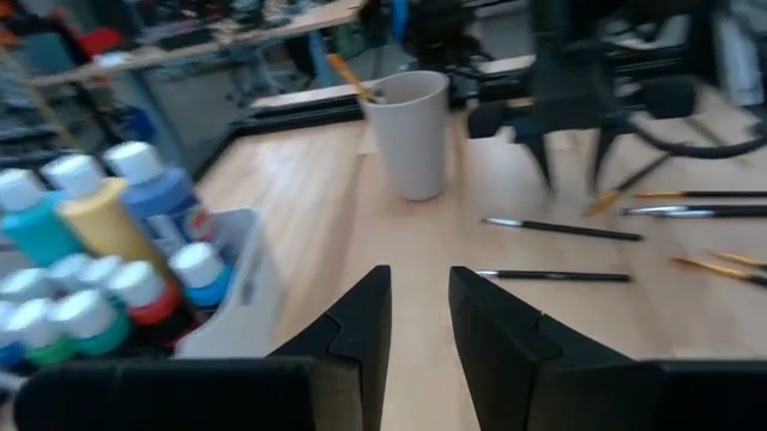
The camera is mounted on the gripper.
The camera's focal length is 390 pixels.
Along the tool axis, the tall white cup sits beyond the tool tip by 10.5 inches.
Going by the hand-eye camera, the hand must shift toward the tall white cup up.
